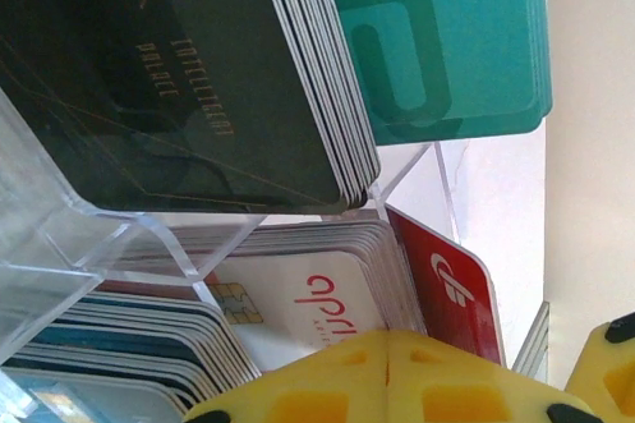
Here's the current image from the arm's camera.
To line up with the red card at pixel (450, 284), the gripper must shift right.
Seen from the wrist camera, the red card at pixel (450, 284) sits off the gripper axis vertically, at 1.4 centimetres up.
